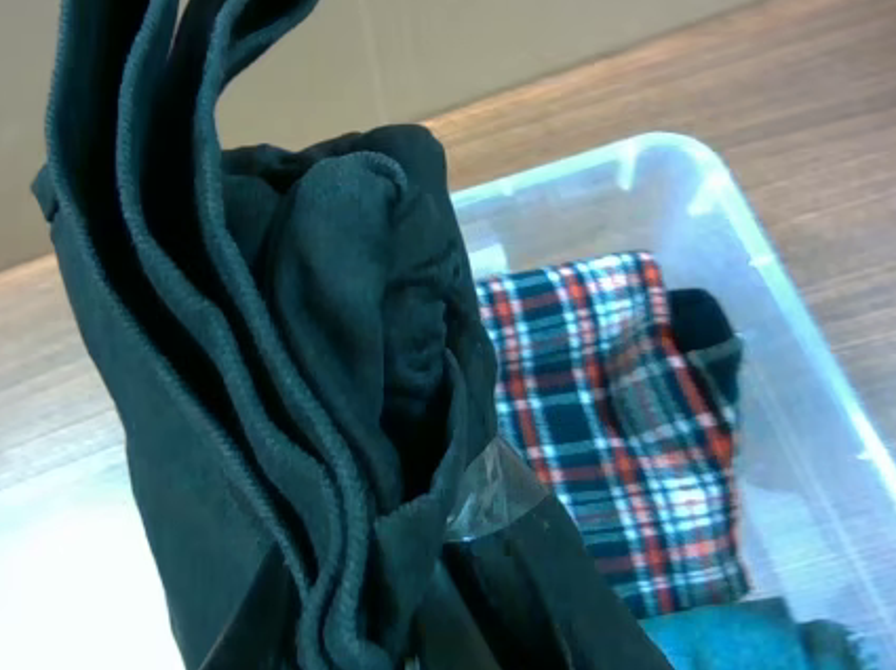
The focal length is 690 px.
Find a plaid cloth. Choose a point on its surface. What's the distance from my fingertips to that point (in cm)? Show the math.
Where the fingertips would meet: pixel (353, 572), depth ≈ 9.5 cm
Plaid cloth: pixel (614, 414), depth ≈ 29.9 cm
Ahead = object depth - fingertip depth = 29.9 - 9.5 = 20.4 cm
Right of the fingertips ≈ 11.2 cm
Down from the fingertips ≈ 0.3 cm
Distance = √(ahead² + right² + down²) = √(20.4² + 11.2² + 0.3²) = 23.3 cm
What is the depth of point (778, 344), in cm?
26.1
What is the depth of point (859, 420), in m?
0.235
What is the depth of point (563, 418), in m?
0.307
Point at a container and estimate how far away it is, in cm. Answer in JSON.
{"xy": [844, 553], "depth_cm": 25.6}
